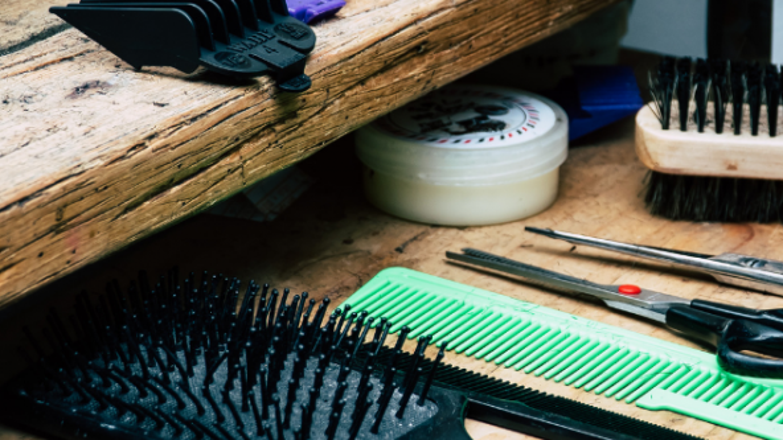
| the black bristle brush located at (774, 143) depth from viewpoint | 20 inches. |
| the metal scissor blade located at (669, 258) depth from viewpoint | 20 inches. |
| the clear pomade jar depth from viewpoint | 21 inches. |
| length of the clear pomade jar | 3 inches. |
